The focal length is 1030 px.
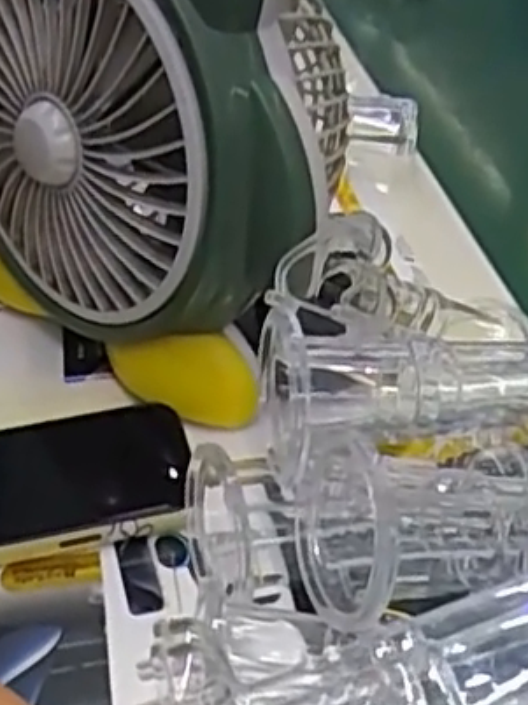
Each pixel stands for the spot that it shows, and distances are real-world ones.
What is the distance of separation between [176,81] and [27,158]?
0.330ft

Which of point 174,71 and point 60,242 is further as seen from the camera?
point 60,242

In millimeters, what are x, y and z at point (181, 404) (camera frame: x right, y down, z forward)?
(-40, 25, 493)

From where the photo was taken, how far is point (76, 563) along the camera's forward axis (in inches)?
17.12

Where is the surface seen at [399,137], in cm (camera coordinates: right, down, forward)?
(8.7, -14.0, 67.8)

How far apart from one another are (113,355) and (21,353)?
0.067 m

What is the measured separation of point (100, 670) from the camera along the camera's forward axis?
0.394m

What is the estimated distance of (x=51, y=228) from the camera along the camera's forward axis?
505 millimetres

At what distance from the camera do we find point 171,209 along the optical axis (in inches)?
17.57

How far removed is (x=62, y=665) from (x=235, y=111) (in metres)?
0.233

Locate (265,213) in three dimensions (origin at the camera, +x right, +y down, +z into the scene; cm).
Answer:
(0.1, -5.9, 43.4)

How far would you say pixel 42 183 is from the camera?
0.485 m

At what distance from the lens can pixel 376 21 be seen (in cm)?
115.7

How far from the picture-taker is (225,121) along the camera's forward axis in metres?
0.422

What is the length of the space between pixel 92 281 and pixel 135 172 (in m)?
0.073

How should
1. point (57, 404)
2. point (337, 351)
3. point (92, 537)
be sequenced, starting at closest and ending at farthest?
point (337, 351) → point (92, 537) → point (57, 404)

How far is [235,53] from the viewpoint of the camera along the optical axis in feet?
1.366

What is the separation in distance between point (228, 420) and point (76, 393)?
8.6 cm

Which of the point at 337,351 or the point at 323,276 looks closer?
the point at 337,351

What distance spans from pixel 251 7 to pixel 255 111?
4.9 cm

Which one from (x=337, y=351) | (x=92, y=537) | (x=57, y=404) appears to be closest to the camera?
(x=337, y=351)

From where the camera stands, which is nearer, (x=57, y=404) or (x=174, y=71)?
(x=174, y=71)

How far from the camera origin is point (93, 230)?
0.486 meters
